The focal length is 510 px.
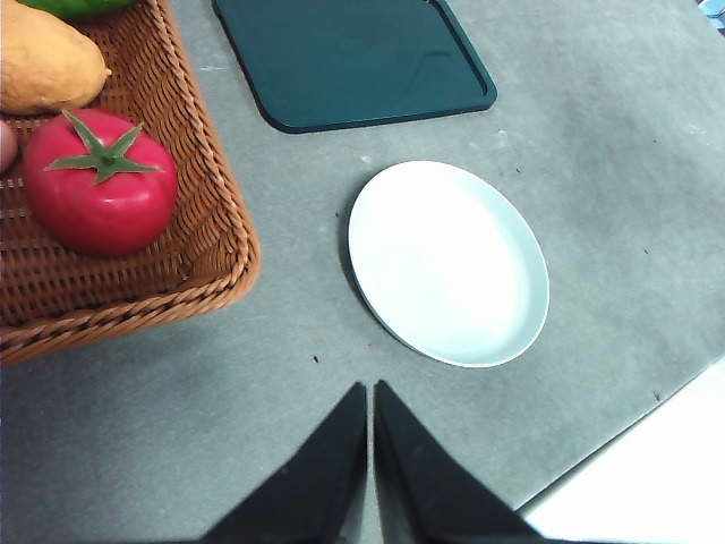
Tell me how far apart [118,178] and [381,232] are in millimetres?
206

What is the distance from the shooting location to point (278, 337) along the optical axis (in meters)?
0.357

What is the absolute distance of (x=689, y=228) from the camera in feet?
1.995

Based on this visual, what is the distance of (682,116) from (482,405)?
57.1 centimetres

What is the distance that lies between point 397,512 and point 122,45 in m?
0.411

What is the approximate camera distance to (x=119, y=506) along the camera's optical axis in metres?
0.282

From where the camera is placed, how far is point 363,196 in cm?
41.6

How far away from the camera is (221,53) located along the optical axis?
0.443 meters

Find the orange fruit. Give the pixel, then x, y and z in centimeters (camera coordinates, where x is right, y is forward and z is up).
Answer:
[45,64], at (-19.2, 30.5, 12.4)

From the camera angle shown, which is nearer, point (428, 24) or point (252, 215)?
point (252, 215)

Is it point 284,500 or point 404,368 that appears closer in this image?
point 284,500

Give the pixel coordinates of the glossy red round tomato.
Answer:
(101, 183)

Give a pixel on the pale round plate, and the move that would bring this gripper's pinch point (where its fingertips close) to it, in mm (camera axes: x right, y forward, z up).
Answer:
(446, 263), offset (64, 314, 37)

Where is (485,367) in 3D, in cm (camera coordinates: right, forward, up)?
(9.2, 41.4, -7.7)

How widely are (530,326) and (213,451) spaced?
268 millimetres

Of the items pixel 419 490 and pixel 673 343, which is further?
pixel 673 343

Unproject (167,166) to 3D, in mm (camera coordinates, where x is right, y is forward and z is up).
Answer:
(-118, 298, 62)

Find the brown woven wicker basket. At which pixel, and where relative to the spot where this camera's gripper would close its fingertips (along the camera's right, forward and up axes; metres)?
(214, 245), offset (-0.099, 0.199, 0.047)

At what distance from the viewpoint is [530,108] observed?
58.6 centimetres

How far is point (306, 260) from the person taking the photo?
39.0cm

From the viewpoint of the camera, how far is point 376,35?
1.735 ft
